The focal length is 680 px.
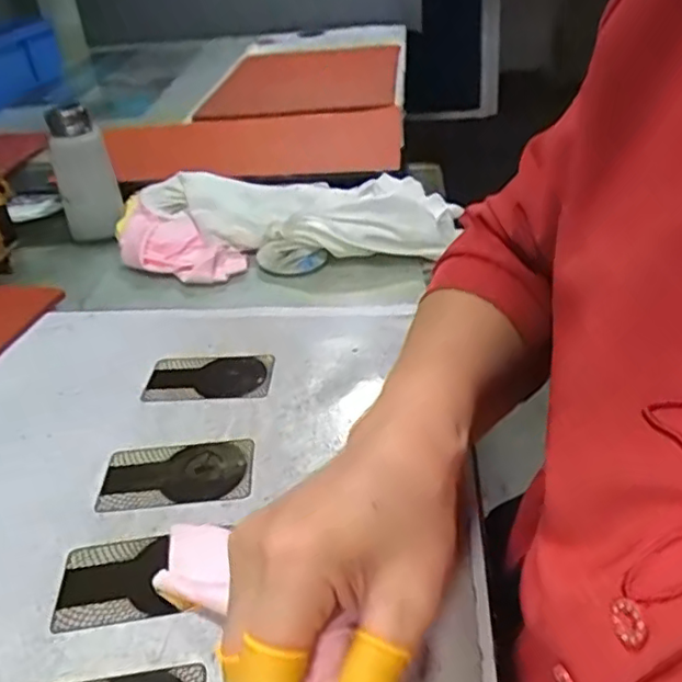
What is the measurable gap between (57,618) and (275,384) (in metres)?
0.194

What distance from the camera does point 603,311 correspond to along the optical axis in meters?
0.218

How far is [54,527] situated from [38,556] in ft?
0.058

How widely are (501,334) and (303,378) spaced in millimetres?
185

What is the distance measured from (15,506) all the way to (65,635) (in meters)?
0.103

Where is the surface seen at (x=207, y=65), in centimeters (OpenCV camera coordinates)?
(-25.3, -52.4, 128.4)

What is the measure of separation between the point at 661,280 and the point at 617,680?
115mm

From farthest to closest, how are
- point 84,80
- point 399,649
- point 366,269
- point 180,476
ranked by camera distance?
point 84,80 → point 366,269 → point 180,476 → point 399,649

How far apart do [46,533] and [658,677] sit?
30.6 centimetres

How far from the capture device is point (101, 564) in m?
0.346

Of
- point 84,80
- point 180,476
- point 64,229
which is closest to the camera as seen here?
point 180,476

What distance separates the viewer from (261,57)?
1285mm

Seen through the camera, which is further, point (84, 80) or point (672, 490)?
point (84, 80)

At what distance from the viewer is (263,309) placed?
1.802ft

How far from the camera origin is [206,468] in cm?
39.3

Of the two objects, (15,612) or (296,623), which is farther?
(15,612)

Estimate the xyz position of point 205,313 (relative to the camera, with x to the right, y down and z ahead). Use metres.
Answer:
(-0.111, -0.023, 0.555)

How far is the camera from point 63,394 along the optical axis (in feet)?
1.563

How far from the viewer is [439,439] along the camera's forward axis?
0.247 m

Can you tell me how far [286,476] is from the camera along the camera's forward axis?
0.387 metres

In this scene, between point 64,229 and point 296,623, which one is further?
point 64,229

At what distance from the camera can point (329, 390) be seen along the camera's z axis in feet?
1.459

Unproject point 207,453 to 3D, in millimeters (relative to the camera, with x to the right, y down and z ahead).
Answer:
(-80, 67, 404)
